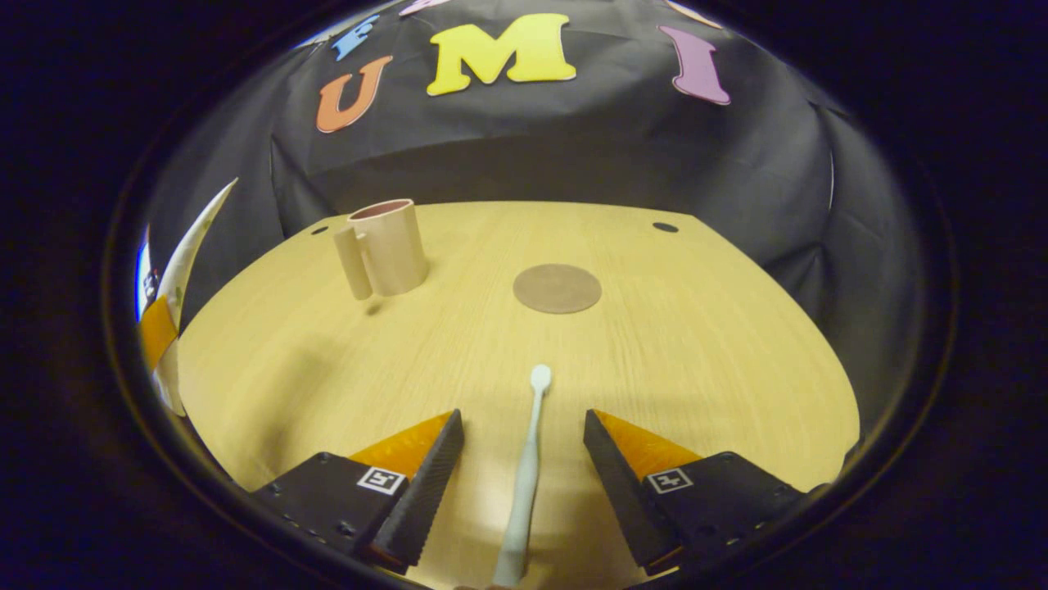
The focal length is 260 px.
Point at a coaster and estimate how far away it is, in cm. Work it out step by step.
Pixel: (554, 288)
Endpoints: (513, 288), (601, 288)
Size in pixels = 601 - 513 = 88 px
Physical size ~ 9.0 cm
Distance from the camera = focal length * physical size / size in pixels = 260 * 9.0 / 88 = 26.6 cm
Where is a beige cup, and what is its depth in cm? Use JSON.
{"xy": [377, 240], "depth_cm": 22.3}
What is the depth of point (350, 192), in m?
0.609
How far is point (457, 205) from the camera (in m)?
0.566
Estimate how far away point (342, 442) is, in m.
0.121
